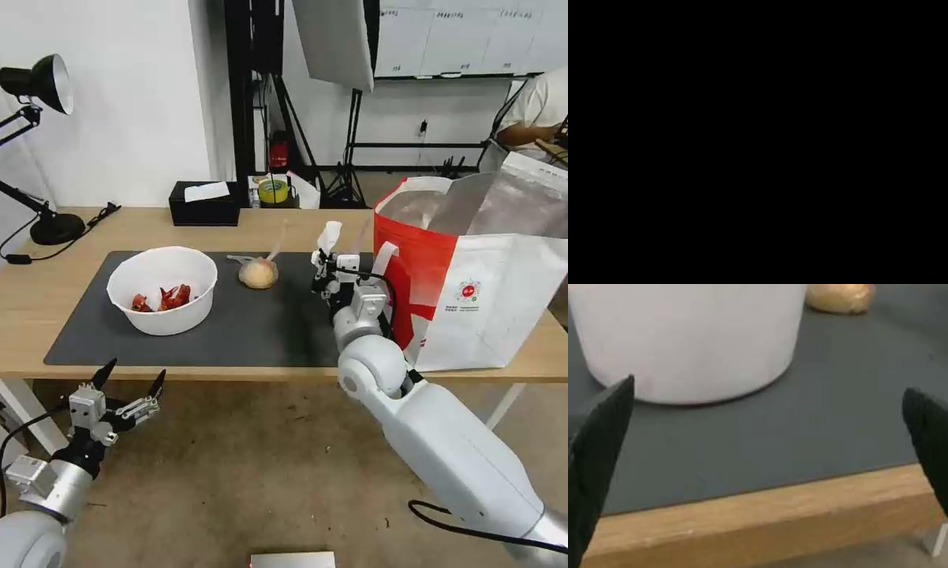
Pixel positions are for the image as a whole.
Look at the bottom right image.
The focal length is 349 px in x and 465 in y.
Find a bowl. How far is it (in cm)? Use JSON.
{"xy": [683, 297], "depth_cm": 22.6}
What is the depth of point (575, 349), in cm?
34.6
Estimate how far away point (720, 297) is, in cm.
23.4
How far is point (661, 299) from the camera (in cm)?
22.6
